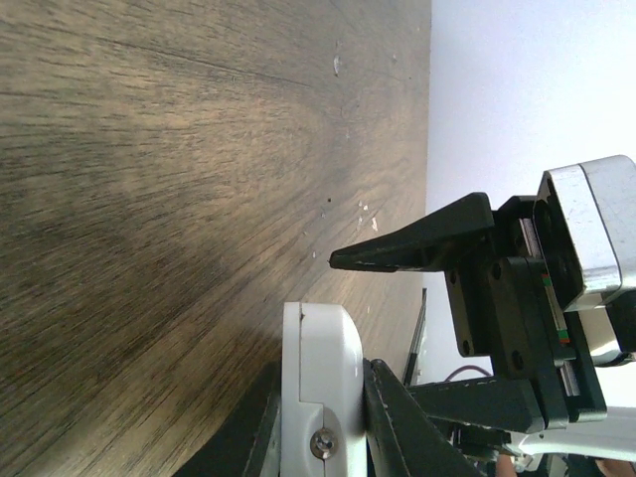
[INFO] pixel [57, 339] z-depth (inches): 2.9
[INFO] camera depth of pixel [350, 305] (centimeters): 27.4
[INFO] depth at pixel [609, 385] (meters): 0.702
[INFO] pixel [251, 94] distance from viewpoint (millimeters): 135
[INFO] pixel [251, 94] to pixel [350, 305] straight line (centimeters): 17.5
